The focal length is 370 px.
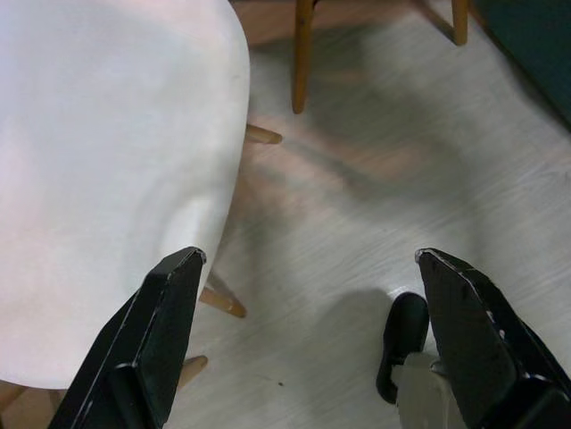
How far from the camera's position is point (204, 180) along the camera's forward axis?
0.32 m

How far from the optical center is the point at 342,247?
646 mm

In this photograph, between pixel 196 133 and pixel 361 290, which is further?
pixel 361 290

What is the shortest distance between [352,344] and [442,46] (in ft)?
1.88

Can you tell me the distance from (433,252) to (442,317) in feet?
0.07

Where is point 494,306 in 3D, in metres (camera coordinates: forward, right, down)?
(0.078, 0.044, 0.020)

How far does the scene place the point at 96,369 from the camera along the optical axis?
0.224ft

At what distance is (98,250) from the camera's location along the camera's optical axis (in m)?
0.33

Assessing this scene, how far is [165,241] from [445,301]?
0.878ft

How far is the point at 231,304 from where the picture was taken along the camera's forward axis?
66.6 centimetres

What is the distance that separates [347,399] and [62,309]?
0.46 meters

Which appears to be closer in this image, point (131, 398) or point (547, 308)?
point (131, 398)

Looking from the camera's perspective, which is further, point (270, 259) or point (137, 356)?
point (270, 259)

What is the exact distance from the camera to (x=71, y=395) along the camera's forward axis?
6.6 centimetres

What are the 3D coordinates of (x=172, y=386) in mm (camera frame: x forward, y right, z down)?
(85, -27, 41)

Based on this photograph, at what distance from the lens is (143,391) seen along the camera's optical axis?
0.07 metres

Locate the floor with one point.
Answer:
(375,189)

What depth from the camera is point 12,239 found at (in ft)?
1.11
